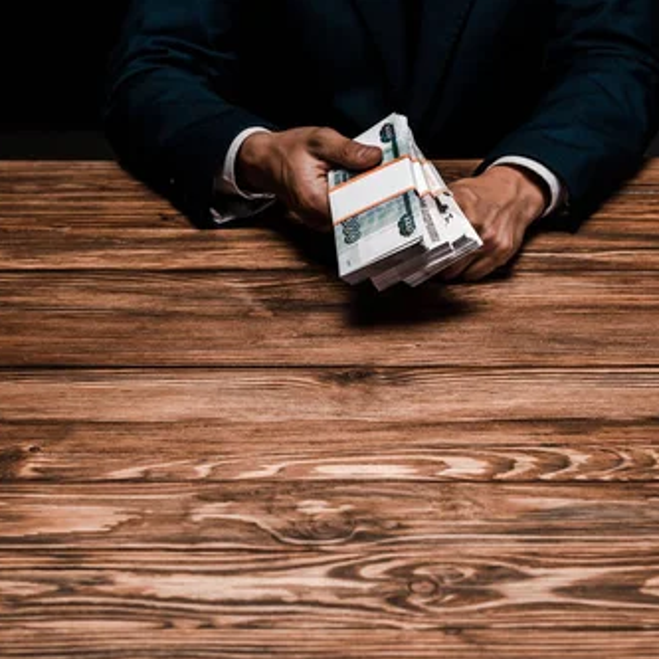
1. How far are the point at (559, 341) and the white shirt cuff @ (234, 192) from each other?
Roughly 0.32 meters.
2. How far are the folded money bundle @ (396, 214) and the point at (400, 636) from each other?
Roughly 0.35 meters.
3. How far are the point at (285, 155) and the point at (620, 650) from each other?
Roughly 0.52 meters.
4. Estimate depth: the point at (620, 650).
Roughly 1.00 meters.
5. Okay, the white shirt cuff @ (234, 192) versus the point at (400, 636): which one's closer to the camera?
The point at (400, 636).
6. Where along the depth axis is the folded money bundle @ (396, 214), counting from the camera?
Roughly 1.23 meters.
